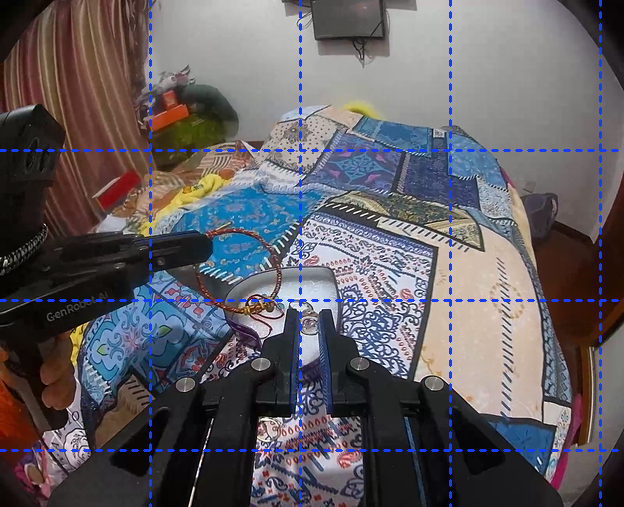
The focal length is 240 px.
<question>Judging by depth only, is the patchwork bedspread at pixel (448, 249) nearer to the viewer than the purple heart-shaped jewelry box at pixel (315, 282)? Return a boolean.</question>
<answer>false</answer>
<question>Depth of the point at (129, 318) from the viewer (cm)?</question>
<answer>22.2 centimeters</answer>
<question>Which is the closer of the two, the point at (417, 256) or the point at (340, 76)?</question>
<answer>the point at (417, 256)</answer>
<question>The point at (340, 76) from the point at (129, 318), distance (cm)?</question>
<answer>151.5 centimeters</answer>
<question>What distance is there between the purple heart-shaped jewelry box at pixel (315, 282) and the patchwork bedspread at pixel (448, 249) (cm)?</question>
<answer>18.9 centimeters</answer>
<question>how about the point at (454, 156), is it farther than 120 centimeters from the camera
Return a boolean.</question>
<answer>false</answer>
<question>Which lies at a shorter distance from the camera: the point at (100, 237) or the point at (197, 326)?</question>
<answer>the point at (100, 237)</answer>
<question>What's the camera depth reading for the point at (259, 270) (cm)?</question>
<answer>26.5 centimeters</answer>
